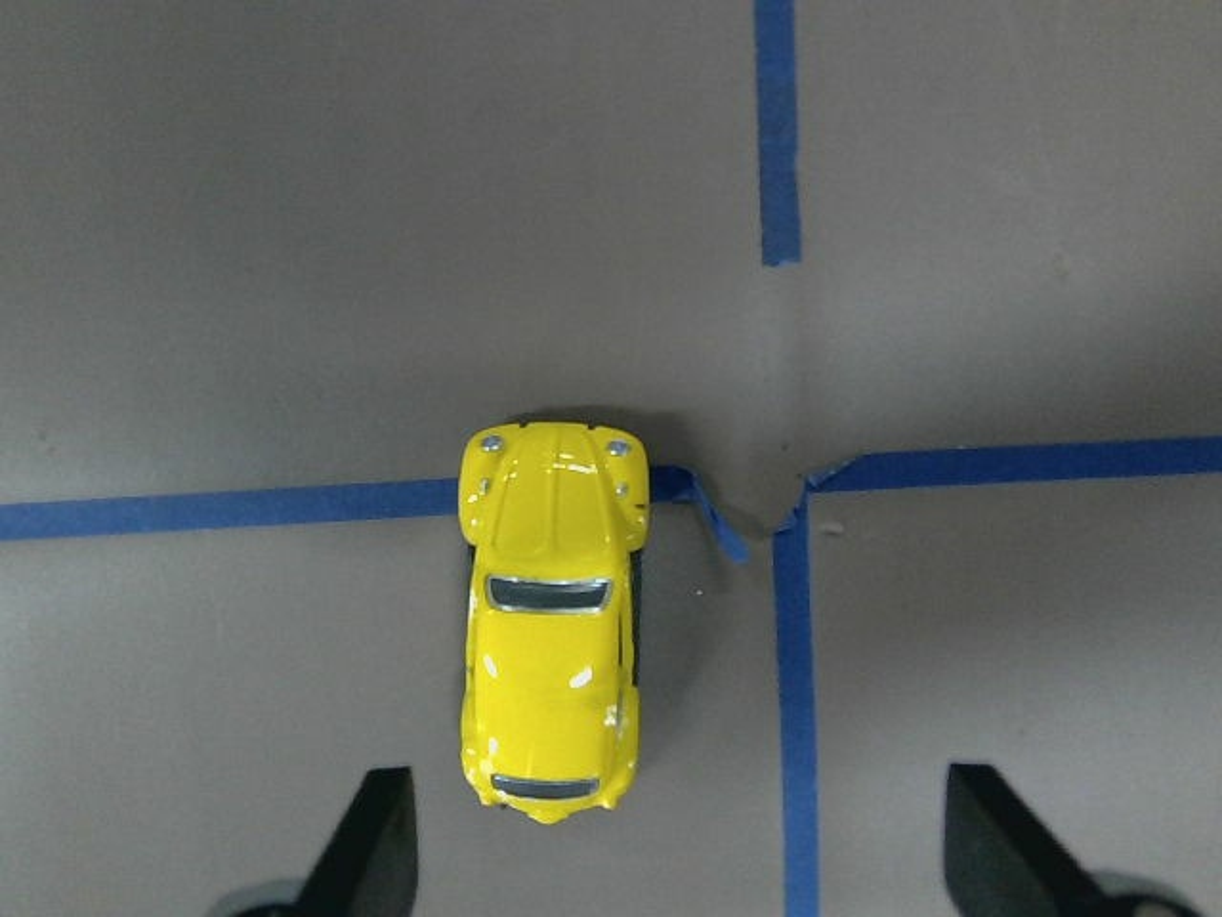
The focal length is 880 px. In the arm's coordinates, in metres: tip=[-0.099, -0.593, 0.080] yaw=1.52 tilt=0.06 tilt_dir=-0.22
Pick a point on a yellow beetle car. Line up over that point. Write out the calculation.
Yellow beetle car: at (554, 495)
Spot straight below the gripper: (663, 617)
Offset right in the picture ≈ -0.028 m
Offset up in the picture ≈ 0.040 m
Picture right, in the arm's axes = (cos(yaw), sin(yaw)) = (cos(1.52), sin(1.52)) = (0.051, 0.999)
Picture up, in the arm's axes = (-sin(yaw), cos(yaw)) = (-0.999, 0.051)
Move = offset right × picture right + offset up × picture up = -0.028 × (0.051, 0.999) + 0.040 × (-0.999, 0.051) = (-0.041, -0.026) m
New position = tip + move = (-0.099, -0.593) + (-0.041, -0.026) = (-0.140, -0.619) m
Distance to move = √((-0.041)² + (-0.026)²) = 0.049 m
Lined up before the move (within 0.02 m)? 0.049 ≥ 0.02, so no
